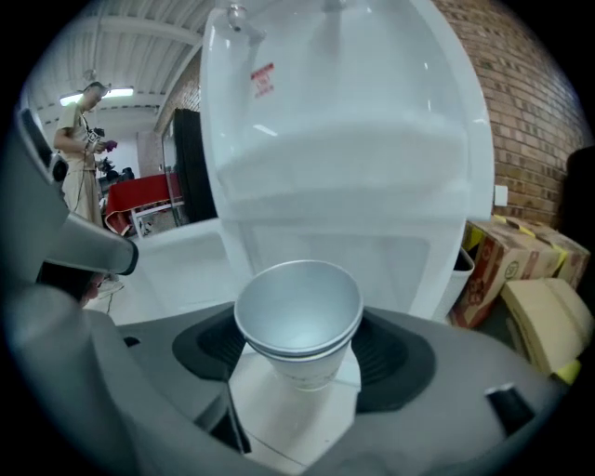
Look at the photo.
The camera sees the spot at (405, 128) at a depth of 7.7 centimetres.
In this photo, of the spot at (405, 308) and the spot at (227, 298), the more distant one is the spot at (227, 298).
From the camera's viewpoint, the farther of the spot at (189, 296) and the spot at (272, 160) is the spot at (189, 296).
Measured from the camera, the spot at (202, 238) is 19.0 centimetres away.
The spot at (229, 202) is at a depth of 17.1 centimetres.
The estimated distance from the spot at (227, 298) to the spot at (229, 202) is 18.4 centimetres.
